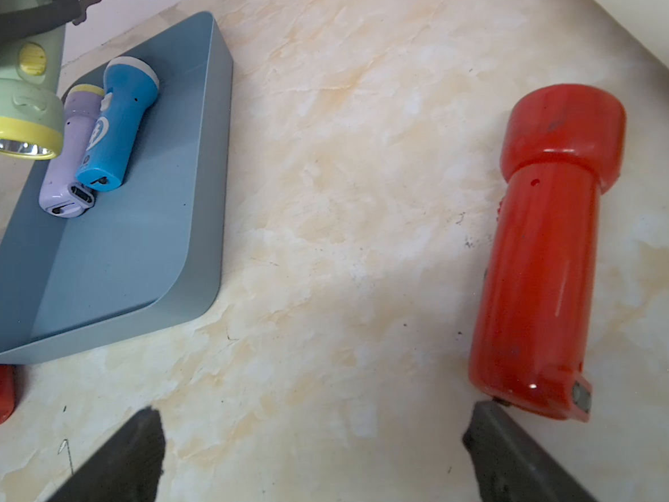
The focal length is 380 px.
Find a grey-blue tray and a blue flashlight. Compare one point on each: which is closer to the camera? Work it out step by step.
Grey-blue tray: pixel (104, 276), depth: about 29.4 cm
Blue flashlight: pixel (131, 82), depth: about 35.2 cm
Comparison: 29.4 < 35.2
Closer to the camera: grey-blue tray
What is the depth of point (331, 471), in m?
0.172
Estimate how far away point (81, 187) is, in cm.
33.2
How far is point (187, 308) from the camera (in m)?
0.225
